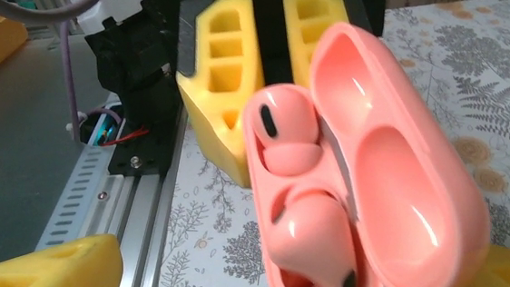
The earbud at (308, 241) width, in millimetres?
13 mm
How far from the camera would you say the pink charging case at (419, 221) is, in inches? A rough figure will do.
2 in
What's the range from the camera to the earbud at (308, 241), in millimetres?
59 mm
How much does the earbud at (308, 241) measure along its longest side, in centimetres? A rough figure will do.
2 cm
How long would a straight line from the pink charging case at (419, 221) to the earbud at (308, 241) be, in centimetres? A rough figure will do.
2 cm
